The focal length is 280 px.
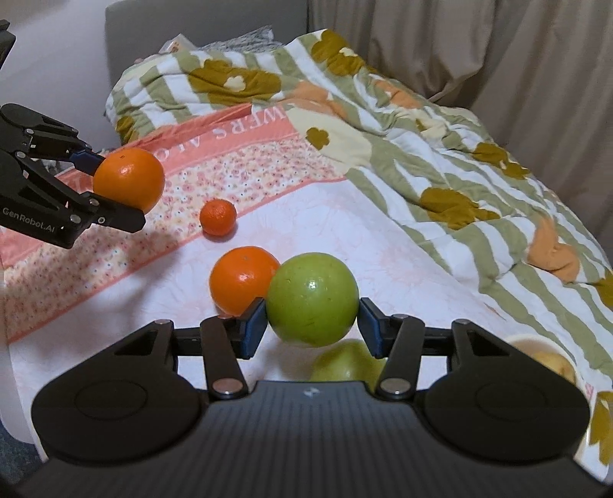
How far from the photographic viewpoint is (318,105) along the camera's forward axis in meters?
0.819

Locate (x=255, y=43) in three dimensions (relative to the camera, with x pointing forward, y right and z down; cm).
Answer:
(112.8, -25.9, -92.2)

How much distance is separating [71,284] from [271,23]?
5.042ft

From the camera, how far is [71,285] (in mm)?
204

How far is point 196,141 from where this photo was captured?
365mm

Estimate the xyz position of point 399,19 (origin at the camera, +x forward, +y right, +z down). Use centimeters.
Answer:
(97.2, 40.5, -97.6)

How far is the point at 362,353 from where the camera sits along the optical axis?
16.8cm

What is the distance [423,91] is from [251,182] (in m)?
1.190

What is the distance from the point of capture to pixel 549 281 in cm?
53.4

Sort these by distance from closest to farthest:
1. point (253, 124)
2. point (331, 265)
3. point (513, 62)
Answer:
1. point (331, 265)
2. point (253, 124)
3. point (513, 62)

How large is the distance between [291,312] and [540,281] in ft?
2.362

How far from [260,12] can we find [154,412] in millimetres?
1597

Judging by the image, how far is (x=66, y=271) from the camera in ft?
0.696

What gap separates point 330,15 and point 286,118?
1304 mm

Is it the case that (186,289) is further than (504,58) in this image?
No

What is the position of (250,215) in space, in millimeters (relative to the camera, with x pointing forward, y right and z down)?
(293, -61, -21)

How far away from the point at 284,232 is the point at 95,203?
18.2 centimetres

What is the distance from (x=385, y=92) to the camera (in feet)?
2.972

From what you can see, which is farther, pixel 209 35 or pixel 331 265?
pixel 209 35

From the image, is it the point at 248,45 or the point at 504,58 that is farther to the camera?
the point at 248,45

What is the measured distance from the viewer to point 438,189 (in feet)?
2.153

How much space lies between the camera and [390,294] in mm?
251

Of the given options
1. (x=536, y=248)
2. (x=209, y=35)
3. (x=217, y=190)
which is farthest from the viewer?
(x=209, y=35)
